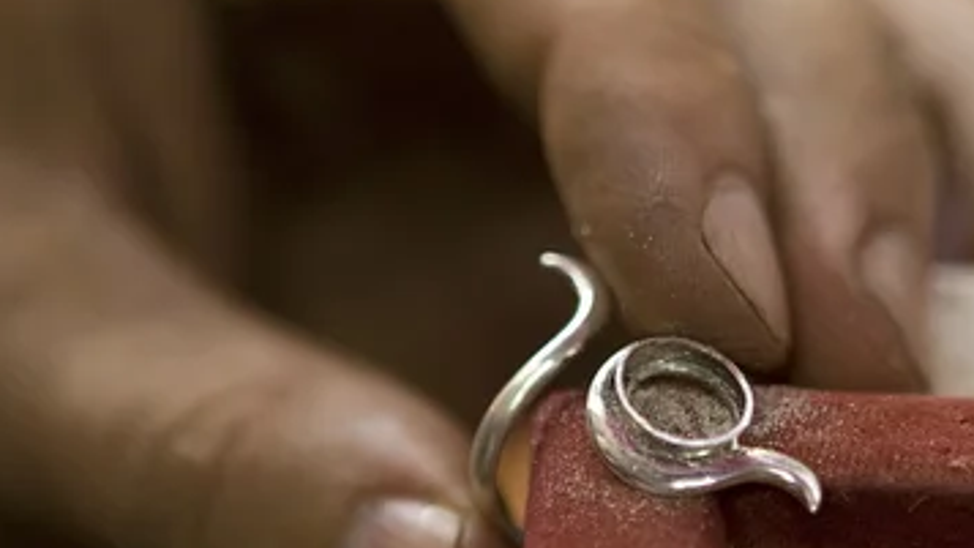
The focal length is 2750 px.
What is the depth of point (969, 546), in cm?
23.8
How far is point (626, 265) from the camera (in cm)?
26.2
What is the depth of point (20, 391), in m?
0.321
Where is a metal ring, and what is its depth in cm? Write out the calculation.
Pixel: (631, 421)
Edges: (506, 385), (819, 481)
Apparent span = √((819 - 506)² + (481 - 385)²) = 327 px
True span ≈ 2.9 cm
Distance from the camera = focal length · true span / apparent span = 2750 · 2.9 / 327 = 24.4 cm
